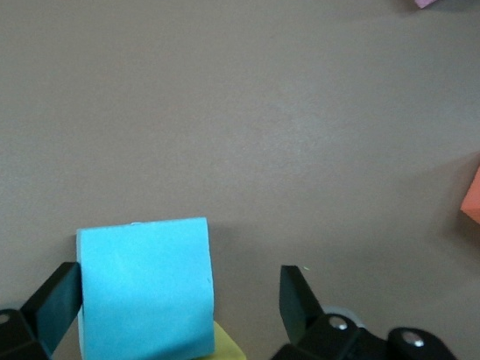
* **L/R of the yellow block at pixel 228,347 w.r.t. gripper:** right
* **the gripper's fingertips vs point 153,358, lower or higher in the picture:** higher
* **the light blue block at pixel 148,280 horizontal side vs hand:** left
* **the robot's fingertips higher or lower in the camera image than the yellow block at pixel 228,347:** higher
